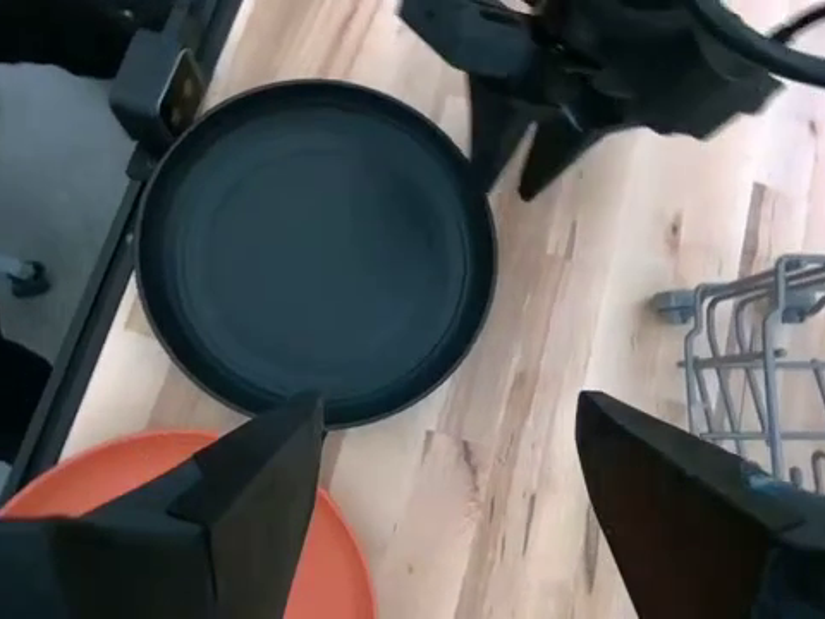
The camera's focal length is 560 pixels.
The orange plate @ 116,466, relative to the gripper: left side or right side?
left
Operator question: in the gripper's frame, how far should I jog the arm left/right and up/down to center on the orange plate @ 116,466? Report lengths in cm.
left 15.4 and down 11.5
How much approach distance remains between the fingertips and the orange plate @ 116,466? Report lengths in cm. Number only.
13.7
